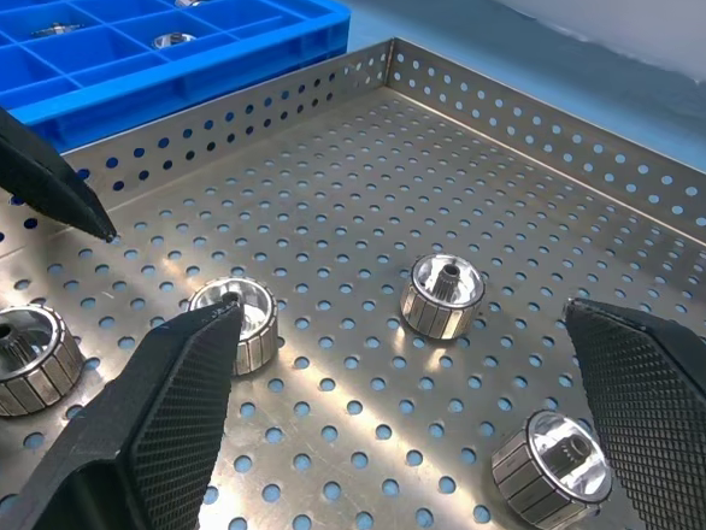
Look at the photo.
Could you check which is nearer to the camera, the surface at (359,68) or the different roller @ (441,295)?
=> the different roller @ (441,295)
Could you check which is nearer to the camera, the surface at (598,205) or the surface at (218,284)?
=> the surface at (218,284)
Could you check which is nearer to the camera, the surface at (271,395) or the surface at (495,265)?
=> the surface at (271,395)
